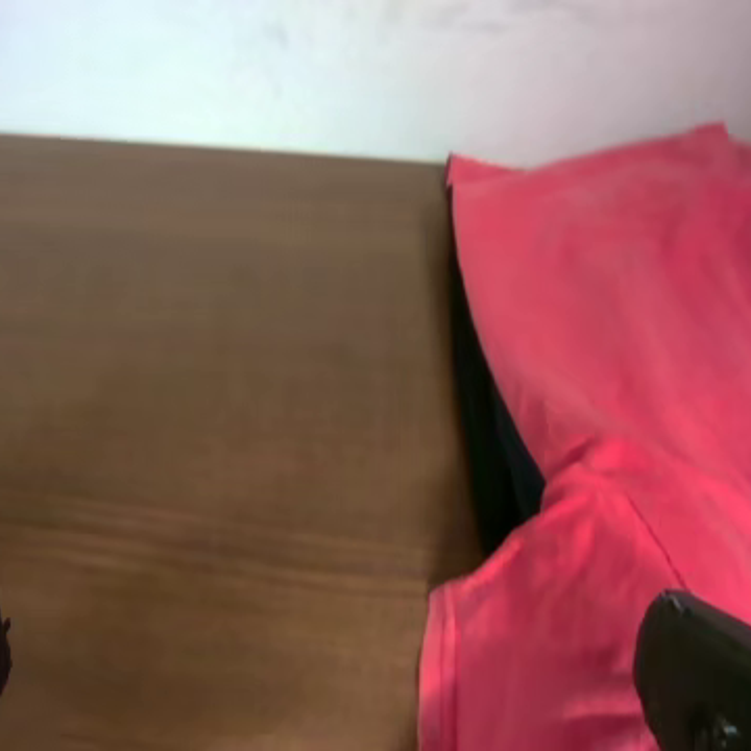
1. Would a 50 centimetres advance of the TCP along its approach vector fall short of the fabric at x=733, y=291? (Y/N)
N
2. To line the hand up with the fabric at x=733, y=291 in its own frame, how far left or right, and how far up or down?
Shift 9.1 inches right and 1.8 inches down.
